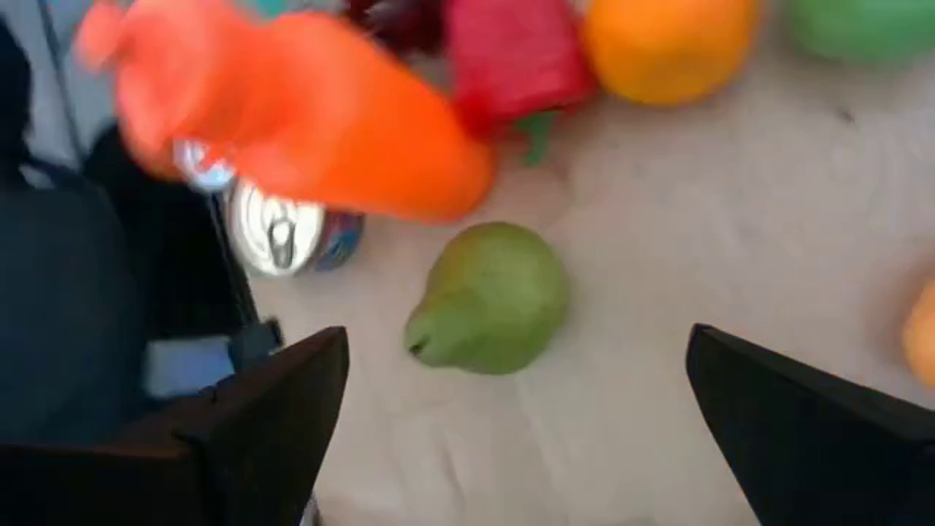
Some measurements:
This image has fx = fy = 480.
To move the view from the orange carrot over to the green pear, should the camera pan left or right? Right.
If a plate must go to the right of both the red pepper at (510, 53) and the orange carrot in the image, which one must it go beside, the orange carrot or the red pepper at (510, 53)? The red pepper.
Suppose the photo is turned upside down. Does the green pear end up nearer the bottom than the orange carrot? No.
